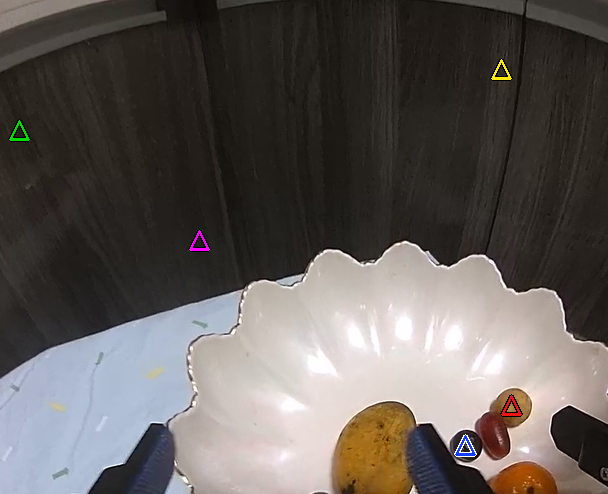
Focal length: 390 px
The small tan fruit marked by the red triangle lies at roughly twenty-two centimetres from the camera.
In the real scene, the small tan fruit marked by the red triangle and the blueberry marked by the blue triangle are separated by four centimetres, point to point.
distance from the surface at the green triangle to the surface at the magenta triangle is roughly thirty-two centimetres
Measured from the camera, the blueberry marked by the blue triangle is twenty-one centimetres away.
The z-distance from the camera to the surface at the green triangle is thirty centimetres.
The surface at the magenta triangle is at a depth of fifty-eight centimetres.
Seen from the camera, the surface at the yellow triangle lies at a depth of twenty-nine centimetres.
